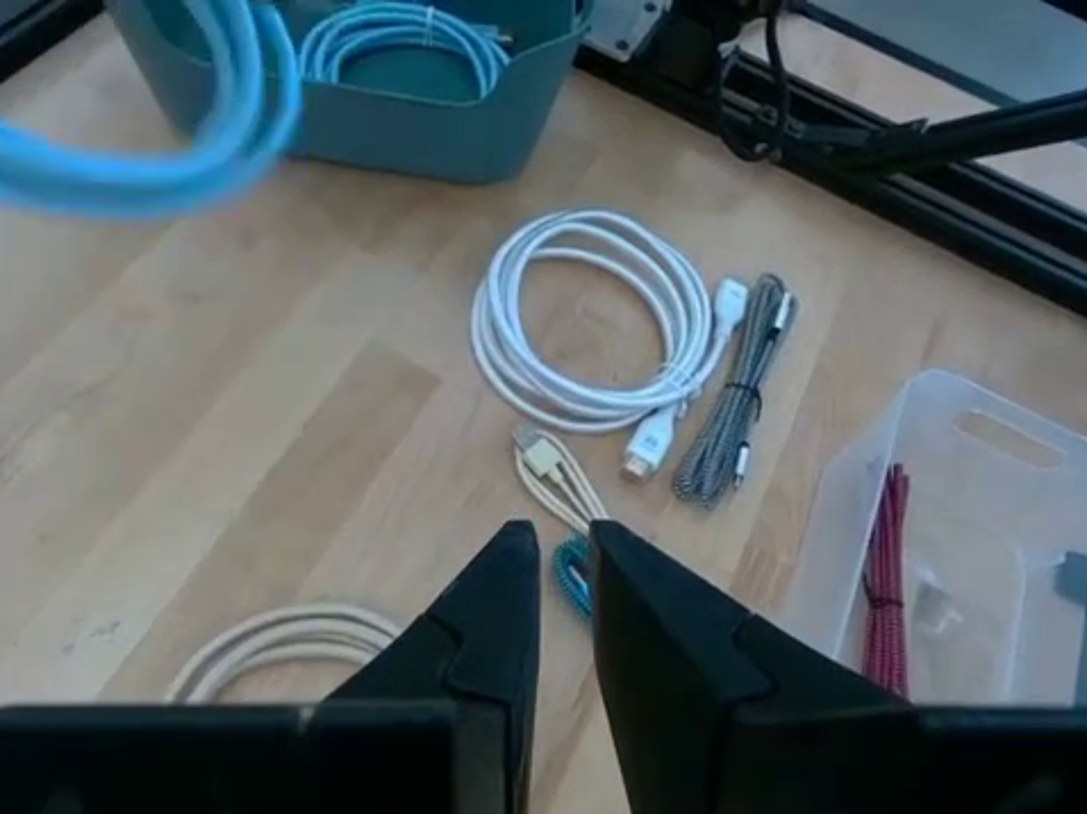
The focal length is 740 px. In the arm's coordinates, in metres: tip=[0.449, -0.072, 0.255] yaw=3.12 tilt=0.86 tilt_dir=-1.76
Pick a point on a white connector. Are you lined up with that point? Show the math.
White connector: at (649, 446)
Spot straight below the gripper: (408, 727)
Error right in the picture ≈ 0.121 m
Error up in the picture ≈ 0.142 m
Picture right, in the arm's axes = (cos(yaw), sin(yaw)) = (cos(3.12), sin(3.12)) = (-1.000, 0.022)
Picture up, in the arm's axes = (-sin(yaw), cos(yaw)) = (-0.022, -1.000)
Move = error right * picture right + error up * picture up = 0.121 * (-1.000, 0.022) + 0.142 * (-0.022, -1.000) = (-0.124, -0.139) m
New position = tip + move = (0.449, -0.072) + (-0.124, -0.139) = (0.325, -0.211) m
Distance to move = sqrt((-0.124)^2 + (-0.139)^2) = 0.186 m
Lined up (within 0.02 m)? 0.186 >= 0.02, so no
